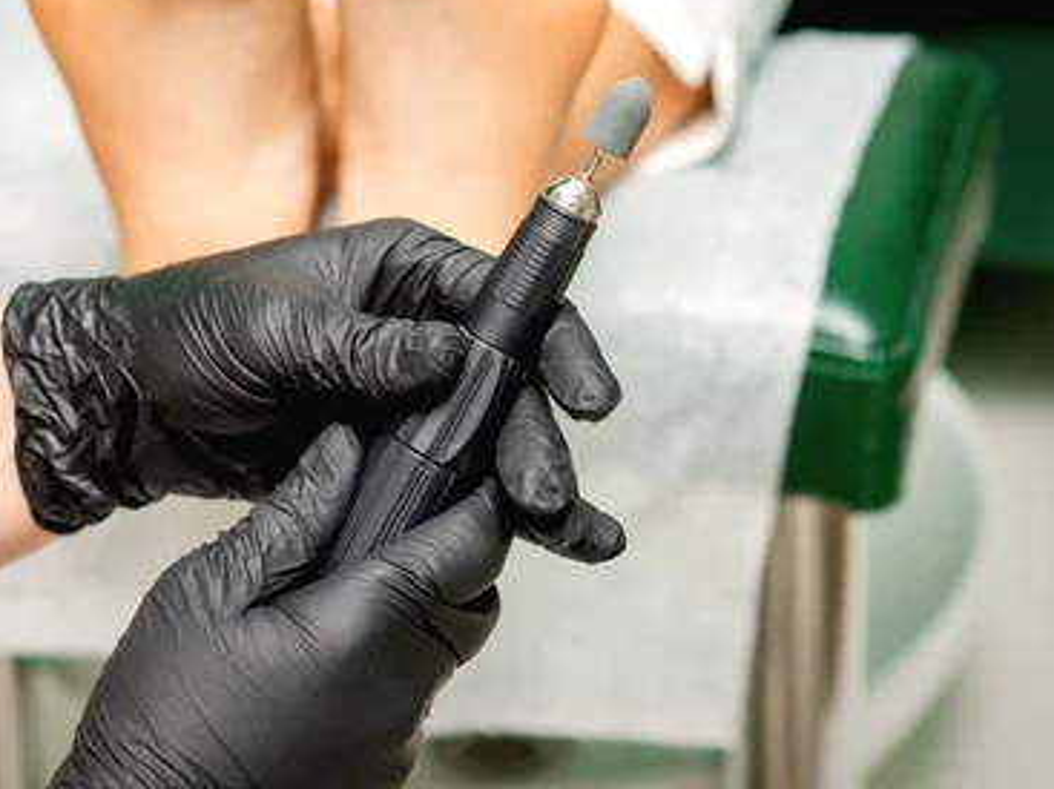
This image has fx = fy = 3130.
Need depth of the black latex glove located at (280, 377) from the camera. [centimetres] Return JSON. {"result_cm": 98.7}
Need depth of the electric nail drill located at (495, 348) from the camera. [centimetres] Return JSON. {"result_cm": 89.8}
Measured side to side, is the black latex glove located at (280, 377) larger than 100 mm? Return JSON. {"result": false}
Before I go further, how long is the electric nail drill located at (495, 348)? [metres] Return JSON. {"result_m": 0.165}
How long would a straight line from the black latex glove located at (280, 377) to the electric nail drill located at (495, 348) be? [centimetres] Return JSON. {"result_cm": 10.9}
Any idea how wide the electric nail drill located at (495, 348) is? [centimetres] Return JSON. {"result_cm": 2.4}
